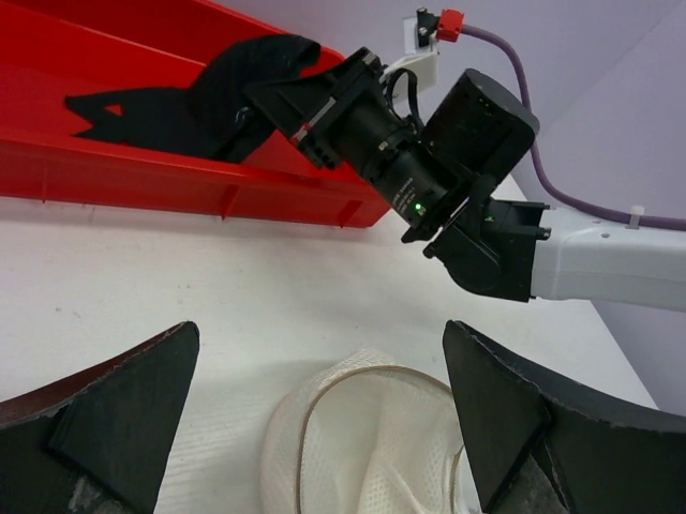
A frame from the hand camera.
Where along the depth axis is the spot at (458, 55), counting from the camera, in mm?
Approx. 696 millimeters.
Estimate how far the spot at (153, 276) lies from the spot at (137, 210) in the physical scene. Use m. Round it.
Approx. 0.07 meters.
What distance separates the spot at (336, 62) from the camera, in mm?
Approx. 611 millimeters.
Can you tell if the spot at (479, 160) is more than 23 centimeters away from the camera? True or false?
True.
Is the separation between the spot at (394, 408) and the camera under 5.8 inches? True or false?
False.
